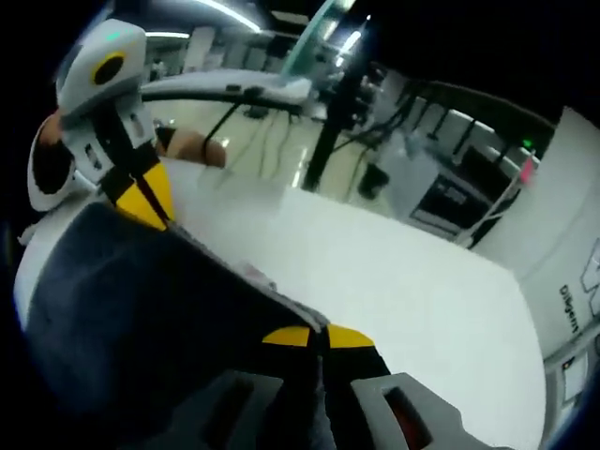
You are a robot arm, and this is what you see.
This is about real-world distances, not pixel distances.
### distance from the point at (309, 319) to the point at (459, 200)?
About 2204 millimeters.

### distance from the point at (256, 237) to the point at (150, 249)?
About 107 millimeters.

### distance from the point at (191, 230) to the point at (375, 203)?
About 2037 millimeters.

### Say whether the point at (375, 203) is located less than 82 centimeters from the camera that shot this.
No

